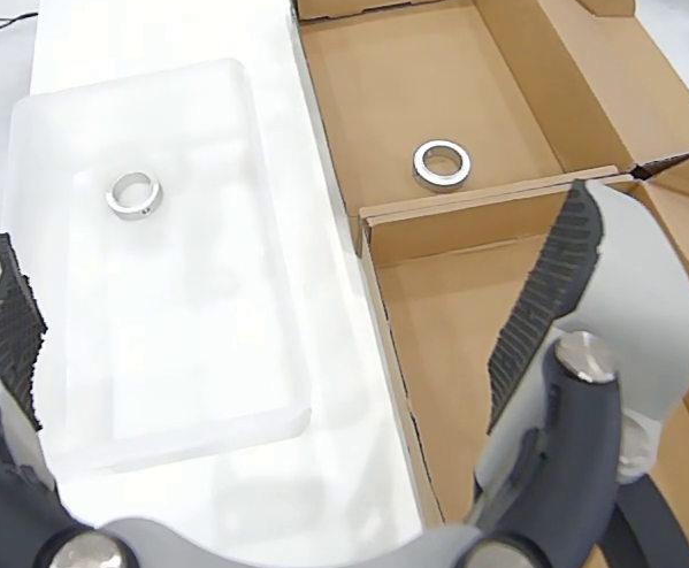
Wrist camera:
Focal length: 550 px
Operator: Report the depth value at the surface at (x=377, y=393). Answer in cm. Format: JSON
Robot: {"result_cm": 42.9}
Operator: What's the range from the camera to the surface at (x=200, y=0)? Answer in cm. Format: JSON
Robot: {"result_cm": 60.5}
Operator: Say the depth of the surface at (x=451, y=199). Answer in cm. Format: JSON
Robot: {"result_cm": 41.9}
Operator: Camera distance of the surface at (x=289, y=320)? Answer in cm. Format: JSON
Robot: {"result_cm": 45.0}
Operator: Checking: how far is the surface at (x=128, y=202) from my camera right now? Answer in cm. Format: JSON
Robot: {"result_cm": 49.0}
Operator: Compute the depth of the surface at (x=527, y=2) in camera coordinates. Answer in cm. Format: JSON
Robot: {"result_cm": 52.5}
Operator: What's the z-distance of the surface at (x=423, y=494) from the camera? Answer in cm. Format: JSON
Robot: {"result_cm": 36.5}
